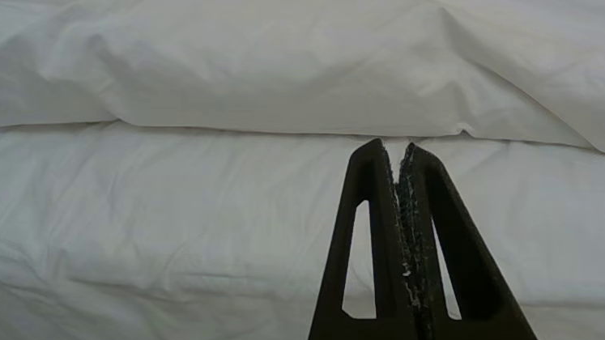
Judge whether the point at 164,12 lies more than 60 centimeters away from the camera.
no
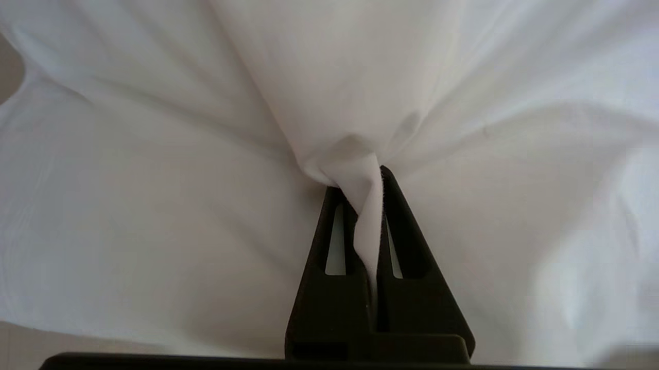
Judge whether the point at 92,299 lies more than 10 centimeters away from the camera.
yes
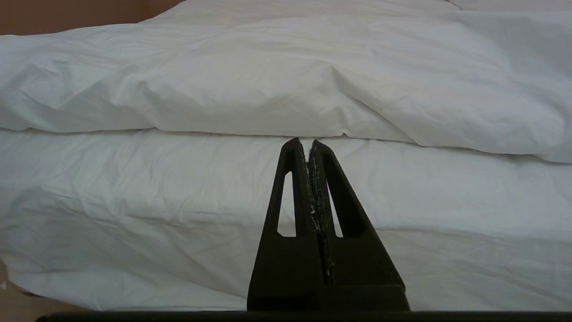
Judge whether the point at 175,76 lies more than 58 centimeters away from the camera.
no
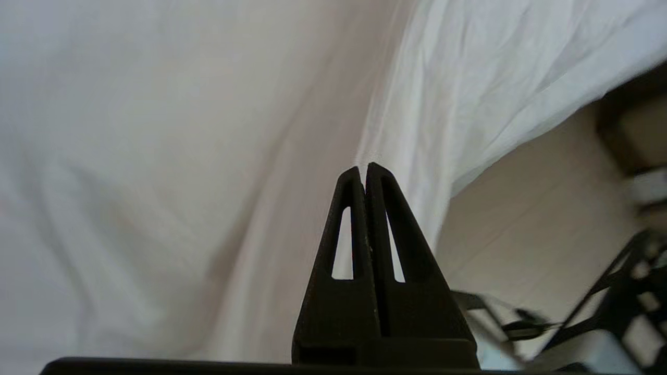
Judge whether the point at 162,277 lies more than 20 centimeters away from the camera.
yes
